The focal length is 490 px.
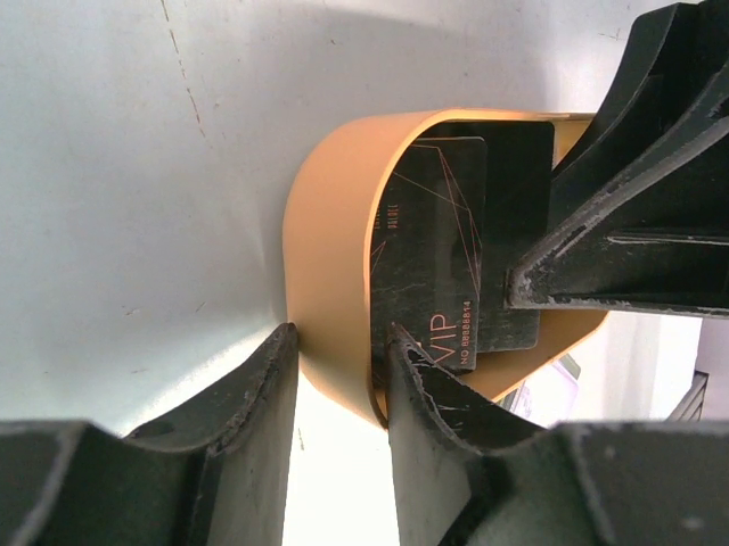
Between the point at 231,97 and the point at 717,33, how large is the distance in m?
0.164

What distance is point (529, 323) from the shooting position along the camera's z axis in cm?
19.5

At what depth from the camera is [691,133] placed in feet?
0.476

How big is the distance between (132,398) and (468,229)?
0.117 meters

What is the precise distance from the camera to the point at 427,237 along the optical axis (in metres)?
0.166

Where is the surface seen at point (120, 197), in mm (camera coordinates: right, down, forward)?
(-60, -19, 117)

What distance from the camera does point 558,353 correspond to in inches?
8.38

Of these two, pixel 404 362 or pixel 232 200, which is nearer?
pixel 404 362

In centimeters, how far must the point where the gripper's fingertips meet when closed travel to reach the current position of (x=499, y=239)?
6.9

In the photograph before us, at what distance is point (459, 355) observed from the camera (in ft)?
0.592

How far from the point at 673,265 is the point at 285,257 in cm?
12.4

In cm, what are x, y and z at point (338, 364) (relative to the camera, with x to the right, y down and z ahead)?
(-0.7, 2.5, 13.4)

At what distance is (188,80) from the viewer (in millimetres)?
124

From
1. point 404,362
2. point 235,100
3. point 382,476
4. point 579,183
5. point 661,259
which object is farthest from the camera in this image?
point 382,476

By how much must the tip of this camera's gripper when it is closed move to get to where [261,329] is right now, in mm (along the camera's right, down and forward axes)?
(-25, -1, 4)

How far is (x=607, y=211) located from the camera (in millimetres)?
152

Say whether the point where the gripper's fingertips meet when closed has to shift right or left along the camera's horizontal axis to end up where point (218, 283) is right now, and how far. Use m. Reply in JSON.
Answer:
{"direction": "left", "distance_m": 0.035}

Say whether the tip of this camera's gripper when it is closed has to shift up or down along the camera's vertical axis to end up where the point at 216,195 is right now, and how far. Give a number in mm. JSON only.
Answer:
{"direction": "up", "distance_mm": 40}

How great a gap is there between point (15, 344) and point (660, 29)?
0.224 meters

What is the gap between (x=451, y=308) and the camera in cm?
17.5

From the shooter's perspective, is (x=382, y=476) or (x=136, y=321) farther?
(x=382, y=476)

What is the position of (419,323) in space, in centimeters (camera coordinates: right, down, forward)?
(1.9, 1.8, 17.2)

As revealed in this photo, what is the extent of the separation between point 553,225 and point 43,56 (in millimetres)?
162

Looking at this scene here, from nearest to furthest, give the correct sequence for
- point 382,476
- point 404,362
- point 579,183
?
point 404,362
point 579,183
point 382,476

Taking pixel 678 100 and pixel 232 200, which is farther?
pixel 678 100

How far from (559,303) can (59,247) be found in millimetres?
142

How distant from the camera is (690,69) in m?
0.176
